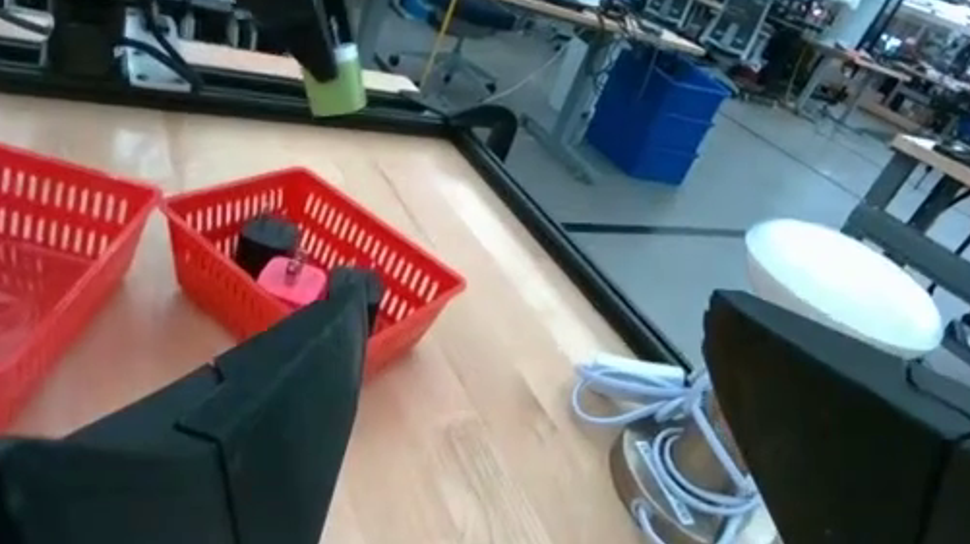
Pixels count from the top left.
<question>teleop check: sideways distance from claw to the black plug-like block located at <268, 241>? Report lengths in inches. Leave out the unit. Positive means right.</question>
<answer>-5.2</answer>
<question>Guess how far the black plug-like block located at <268, 241> is from the lens. Report lengths in inches. Leave out the unit.</question>
<answer>14.8</answer>
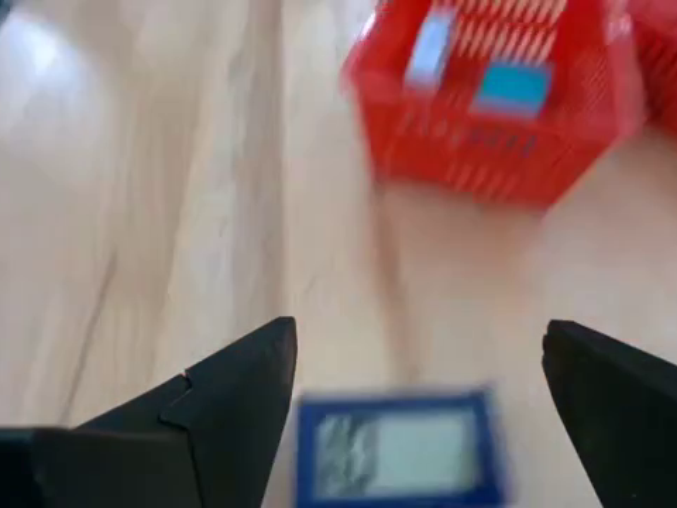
<question>teleop check: sideways distance from claw to the light blue block located at <514, 91>? Report lengths in inches. Leave out the unit. Use signs: + is right.</question>
<answer>2.6</answer>
<question>Guess how far the light blue block located at <514, 91> is from the lens. Report lengths in inches. Leave out the unit.</question>
<answer>9.8</answer>
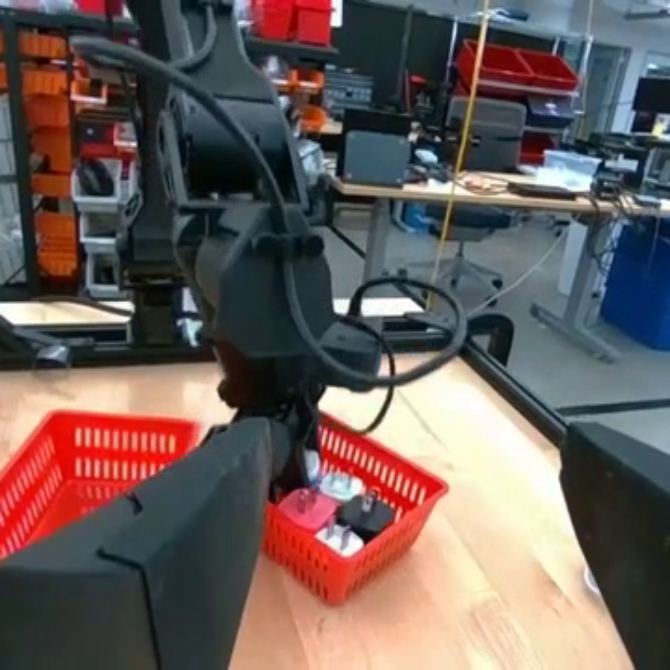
<question>Guess how far the black plug-like block located at <365, 514> is from the lens. Report lengths in inches. Leave out the unit.</question>
<answer>16.1</answer>
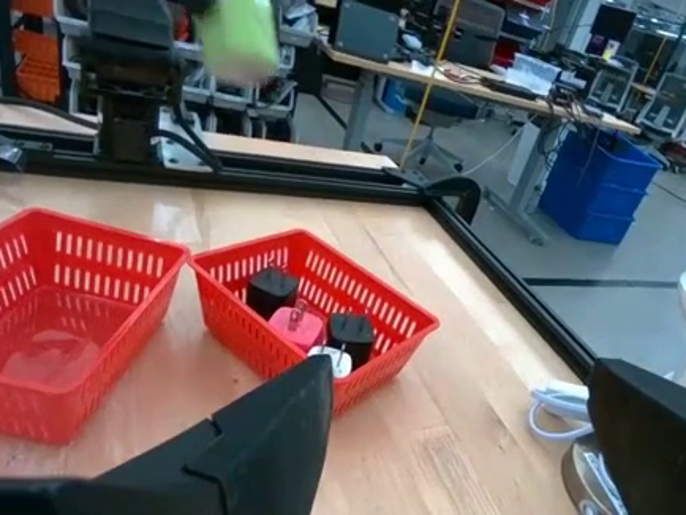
<question>Guess how far the black plug-like block located at <271, 285> is from the lens. Report lengths in inches. Leave out the unit.</question>
<answer>15.0</answer>
